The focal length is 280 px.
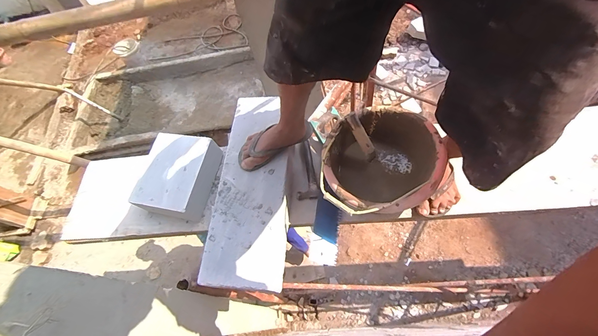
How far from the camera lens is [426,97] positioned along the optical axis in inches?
97.84

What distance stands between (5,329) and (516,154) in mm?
734

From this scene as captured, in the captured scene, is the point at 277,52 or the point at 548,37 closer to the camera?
the point at 548,37

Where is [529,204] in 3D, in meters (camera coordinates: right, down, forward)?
(0.599, 0.096, 0.724)

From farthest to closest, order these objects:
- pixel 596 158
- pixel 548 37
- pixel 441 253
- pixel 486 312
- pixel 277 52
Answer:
pixel 441 253 → pixel 486 312 → pixel 596 158 → pixel 277 52 → pixel 548 37

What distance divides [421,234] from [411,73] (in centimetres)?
147.1

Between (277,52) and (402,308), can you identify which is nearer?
(277,52)

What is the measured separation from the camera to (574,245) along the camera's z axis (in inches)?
71.73

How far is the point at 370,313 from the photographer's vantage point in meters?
1.867

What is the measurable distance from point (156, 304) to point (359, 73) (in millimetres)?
679

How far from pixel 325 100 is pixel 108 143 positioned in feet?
7.492

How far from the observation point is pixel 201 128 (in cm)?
263.7

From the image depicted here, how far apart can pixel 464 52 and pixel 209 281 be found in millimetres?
696

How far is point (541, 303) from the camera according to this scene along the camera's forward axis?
207mm

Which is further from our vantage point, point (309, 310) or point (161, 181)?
point (309, 310)

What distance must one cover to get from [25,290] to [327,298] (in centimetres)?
184.8

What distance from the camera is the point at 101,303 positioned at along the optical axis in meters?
0.498

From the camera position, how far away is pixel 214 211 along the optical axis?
0.754m

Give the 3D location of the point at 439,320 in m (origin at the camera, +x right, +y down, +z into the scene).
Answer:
(0.877, 0.953, 1.744)

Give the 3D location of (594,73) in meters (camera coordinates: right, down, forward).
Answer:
(0.355, -0.113, 0.334)

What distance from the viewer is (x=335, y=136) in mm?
698

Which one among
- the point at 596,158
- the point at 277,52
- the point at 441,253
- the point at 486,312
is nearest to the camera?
the point at 277,52

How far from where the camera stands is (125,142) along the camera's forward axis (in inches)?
99.75
